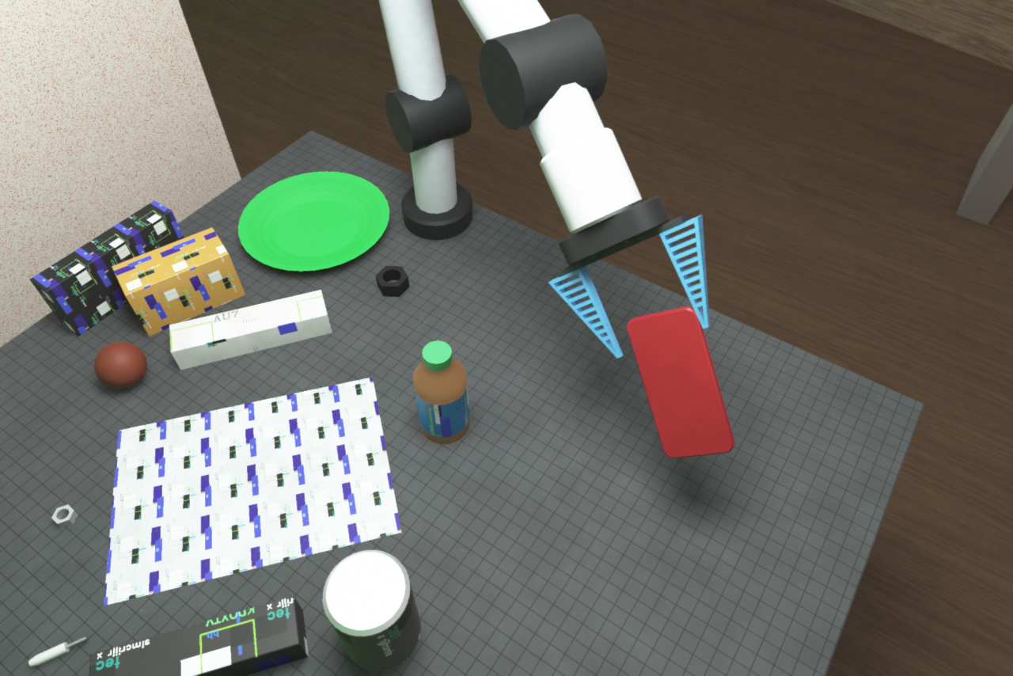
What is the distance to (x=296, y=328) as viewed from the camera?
2.983ft

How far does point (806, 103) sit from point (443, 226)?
1892 mm

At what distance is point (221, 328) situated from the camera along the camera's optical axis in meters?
0.893

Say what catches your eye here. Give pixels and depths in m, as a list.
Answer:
- bottle (442, 394): 0.757 m

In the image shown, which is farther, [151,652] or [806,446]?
[806,446]

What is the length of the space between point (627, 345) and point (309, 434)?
0.407 metres

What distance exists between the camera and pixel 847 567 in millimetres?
738

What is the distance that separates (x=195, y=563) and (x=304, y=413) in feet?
0.657

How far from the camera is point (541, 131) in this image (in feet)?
2.076

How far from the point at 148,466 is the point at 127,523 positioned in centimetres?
6.9

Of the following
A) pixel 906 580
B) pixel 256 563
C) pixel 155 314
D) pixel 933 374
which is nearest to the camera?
pixel 256 563

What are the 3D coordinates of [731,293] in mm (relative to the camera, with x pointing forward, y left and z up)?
(1874, -585, 116)

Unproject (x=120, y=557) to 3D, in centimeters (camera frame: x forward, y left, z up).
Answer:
(74.4, 39.8, -22.6)

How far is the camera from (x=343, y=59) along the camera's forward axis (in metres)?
2.607

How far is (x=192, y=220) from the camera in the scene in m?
1.076

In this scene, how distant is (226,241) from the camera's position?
41.22 inches

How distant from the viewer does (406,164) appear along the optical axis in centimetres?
221.9

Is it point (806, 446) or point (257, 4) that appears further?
point (257, 4)
